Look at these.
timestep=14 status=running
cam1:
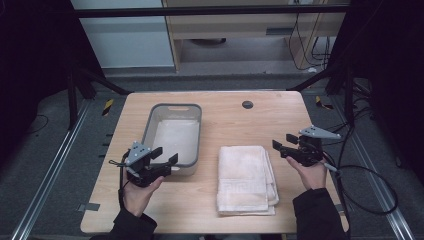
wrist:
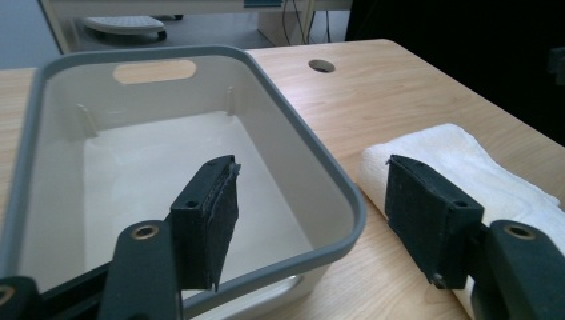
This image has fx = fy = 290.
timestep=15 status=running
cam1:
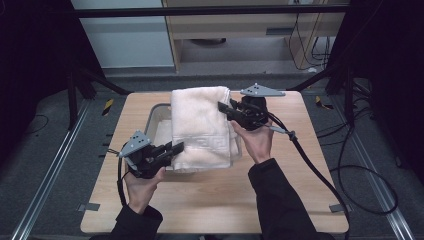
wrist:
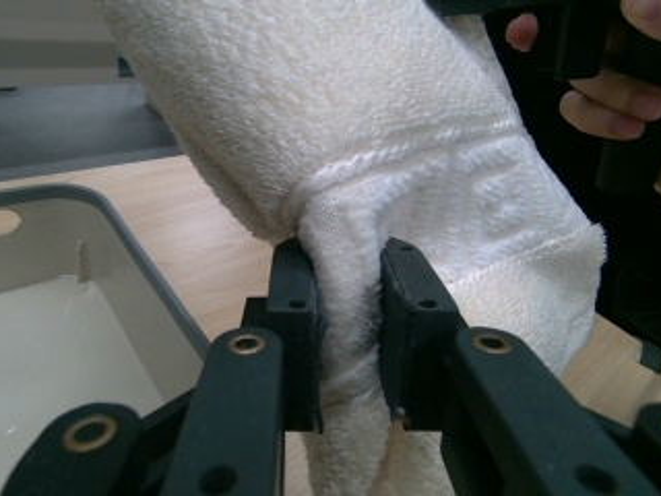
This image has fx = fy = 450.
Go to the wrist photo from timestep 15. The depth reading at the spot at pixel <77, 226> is 33.4 cm.
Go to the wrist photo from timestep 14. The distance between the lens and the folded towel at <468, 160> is 31.7 cm.
